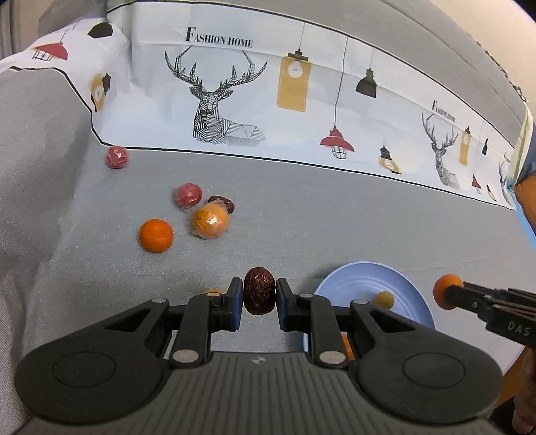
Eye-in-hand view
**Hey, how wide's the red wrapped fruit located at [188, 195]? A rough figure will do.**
around 0.03 meters

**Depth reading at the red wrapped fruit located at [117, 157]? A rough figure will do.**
around 0.30 meters

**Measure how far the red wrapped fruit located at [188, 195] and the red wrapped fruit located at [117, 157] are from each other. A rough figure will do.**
around 0.13 meters

